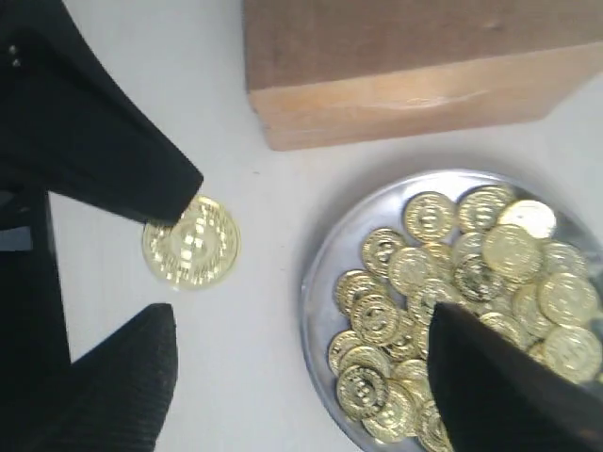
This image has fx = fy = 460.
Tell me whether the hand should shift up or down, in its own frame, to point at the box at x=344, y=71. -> Shift up.
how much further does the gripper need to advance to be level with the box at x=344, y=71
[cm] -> Around 14.8 centimetres forward.
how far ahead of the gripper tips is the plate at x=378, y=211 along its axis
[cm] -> About 20.0 centimetres along the axis.
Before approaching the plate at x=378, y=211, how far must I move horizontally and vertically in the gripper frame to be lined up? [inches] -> You'd move 2.3 inches right and 1.7 inches down.
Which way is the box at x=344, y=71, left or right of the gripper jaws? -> Looks like right.
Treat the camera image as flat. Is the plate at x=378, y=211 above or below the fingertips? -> In the camera image, the plate at x=378, y=211 is above the fingertips.
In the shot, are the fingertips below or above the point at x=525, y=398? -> In the shot, the fingertips are above the point at x=525, y=398.
